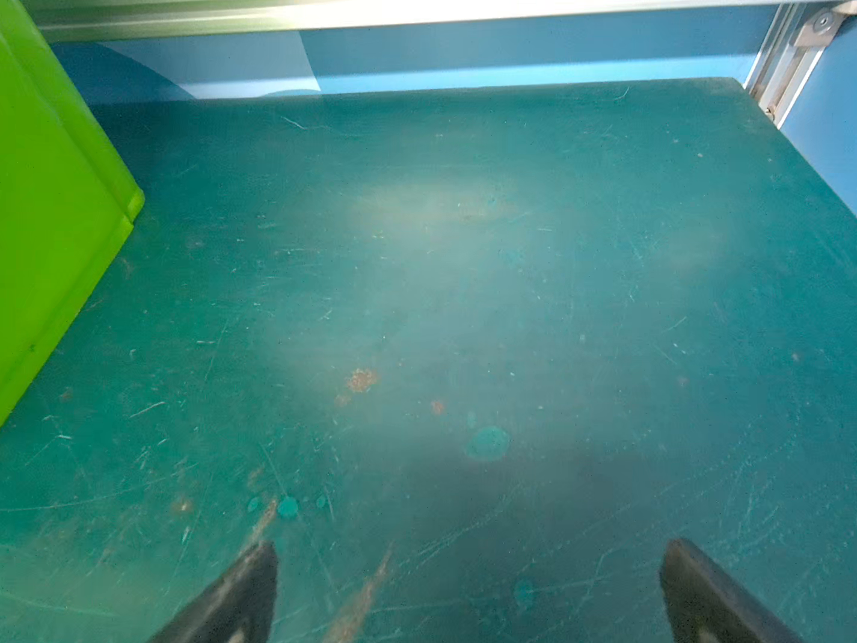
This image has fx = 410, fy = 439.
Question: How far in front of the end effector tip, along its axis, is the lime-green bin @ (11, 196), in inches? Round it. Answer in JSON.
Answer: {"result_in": 5}

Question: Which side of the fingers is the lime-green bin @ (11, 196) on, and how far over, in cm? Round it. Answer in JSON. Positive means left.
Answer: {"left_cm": 21}

